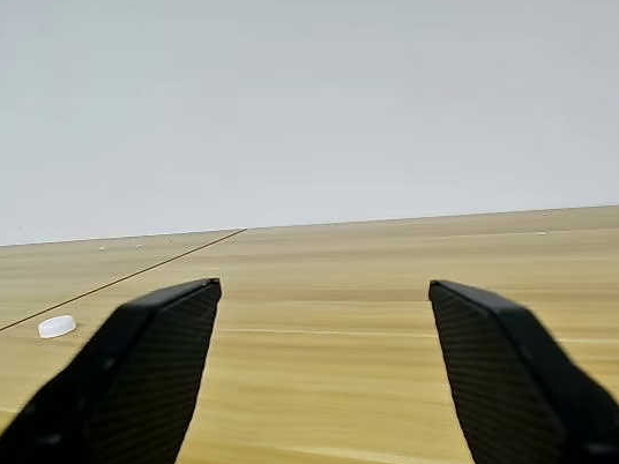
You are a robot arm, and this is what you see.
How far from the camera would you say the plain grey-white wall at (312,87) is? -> 0.594 m.
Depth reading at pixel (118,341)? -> 0.061 m.
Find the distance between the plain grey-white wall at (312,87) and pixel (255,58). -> 0.109 m.
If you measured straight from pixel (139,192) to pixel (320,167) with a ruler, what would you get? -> 0.382 m.
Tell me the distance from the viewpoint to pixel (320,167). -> 0.628 m.
